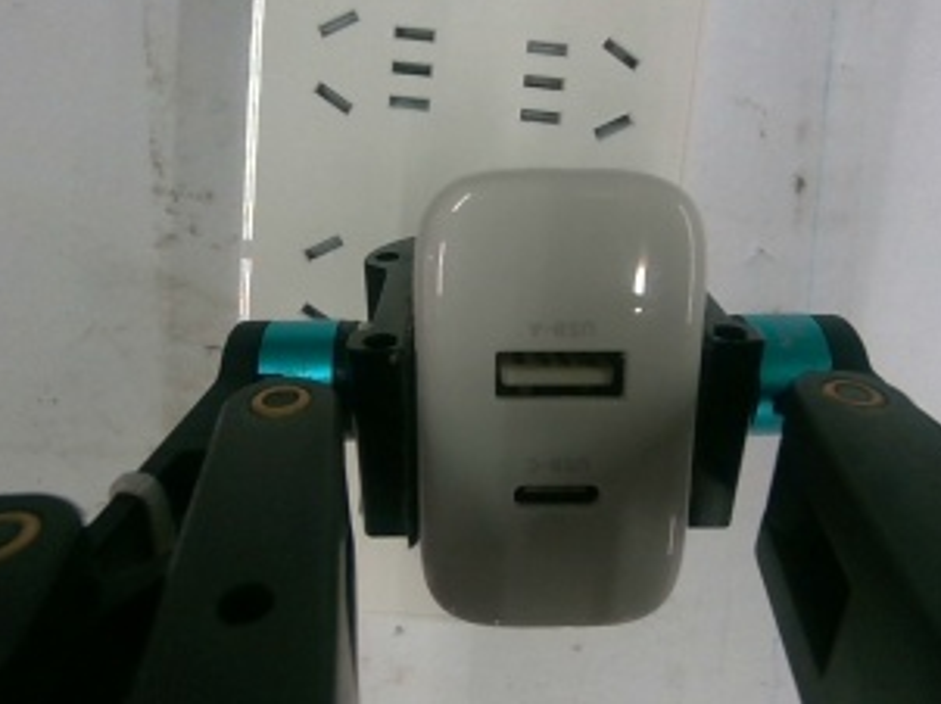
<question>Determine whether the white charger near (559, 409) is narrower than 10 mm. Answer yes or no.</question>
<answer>no</answer>
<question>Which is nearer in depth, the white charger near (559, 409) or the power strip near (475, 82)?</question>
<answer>the white charger</answer>
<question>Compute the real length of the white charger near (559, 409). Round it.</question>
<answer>6 cm</answer>
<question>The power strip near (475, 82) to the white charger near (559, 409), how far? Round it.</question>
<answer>8 cm</answer>
